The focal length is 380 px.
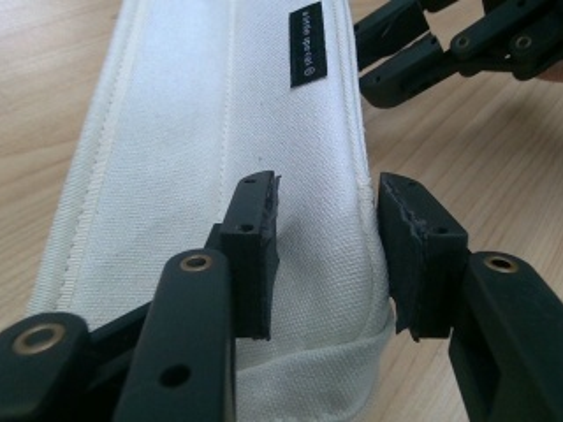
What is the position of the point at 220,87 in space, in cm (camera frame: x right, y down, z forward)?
(-2.8, -5.7, 17.7)

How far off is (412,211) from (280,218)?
0.05 metres

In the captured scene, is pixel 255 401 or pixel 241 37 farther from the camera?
pixel 241 37

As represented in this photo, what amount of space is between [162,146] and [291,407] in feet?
0.38

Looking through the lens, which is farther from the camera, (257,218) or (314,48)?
(314,48)

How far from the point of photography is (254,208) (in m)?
0.09

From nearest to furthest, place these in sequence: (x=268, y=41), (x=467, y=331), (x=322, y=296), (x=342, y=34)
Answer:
(x=467, y=331), (x=322, y=296), (x=342, y=34), (x=268, y=41)

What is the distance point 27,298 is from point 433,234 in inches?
5.21

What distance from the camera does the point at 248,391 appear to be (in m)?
0.10

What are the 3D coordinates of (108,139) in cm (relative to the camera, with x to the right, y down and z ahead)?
(-7.3, -3.0, 16.5)

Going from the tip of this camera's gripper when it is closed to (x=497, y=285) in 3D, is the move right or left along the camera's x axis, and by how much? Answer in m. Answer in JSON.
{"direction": "right", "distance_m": 0.022}

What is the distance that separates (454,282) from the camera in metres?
0.08

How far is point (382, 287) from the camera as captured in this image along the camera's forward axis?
0.10 m

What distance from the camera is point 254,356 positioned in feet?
0.34

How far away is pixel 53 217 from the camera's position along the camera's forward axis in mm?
150

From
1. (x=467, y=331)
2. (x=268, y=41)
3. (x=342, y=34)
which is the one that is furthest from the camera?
(x=268, y=41)

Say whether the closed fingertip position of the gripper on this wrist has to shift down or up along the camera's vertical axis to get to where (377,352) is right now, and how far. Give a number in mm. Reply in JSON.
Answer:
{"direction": "down", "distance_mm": 29}

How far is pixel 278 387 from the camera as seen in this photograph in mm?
100

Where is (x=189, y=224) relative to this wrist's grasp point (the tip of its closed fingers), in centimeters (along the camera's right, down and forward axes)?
(-5.1, -0.3, 3.4)

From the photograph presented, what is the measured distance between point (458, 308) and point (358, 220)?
0.03 metres

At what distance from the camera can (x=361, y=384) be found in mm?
99

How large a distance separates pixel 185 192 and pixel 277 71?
6.2cm

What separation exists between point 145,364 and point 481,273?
0.06 m

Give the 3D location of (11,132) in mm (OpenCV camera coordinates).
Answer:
(-114, -33, 168)

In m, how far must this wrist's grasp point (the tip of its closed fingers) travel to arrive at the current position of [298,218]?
0.01

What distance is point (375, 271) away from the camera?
95 millimetres

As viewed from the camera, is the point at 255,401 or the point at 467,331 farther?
the point at 255,401
